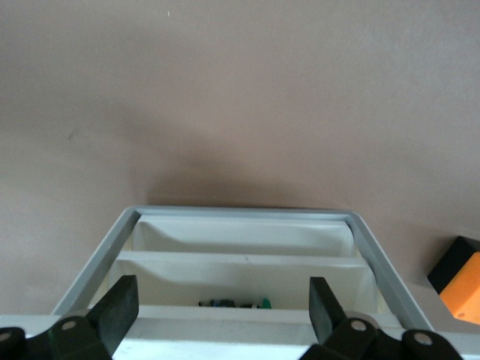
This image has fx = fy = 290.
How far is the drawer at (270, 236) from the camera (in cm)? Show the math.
Real size ≈ 25.5 cm
Edge pixels: (132, 232), (352, 239)
Size in pixels = √((352 - 132)² + (239 - 232)²) = 220 px
Depth = focal length × real size / size in pixels = 290 × 25.5 / 220 = 33.6 cm
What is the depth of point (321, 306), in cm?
12.7
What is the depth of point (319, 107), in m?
0.305
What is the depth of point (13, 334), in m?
0.097
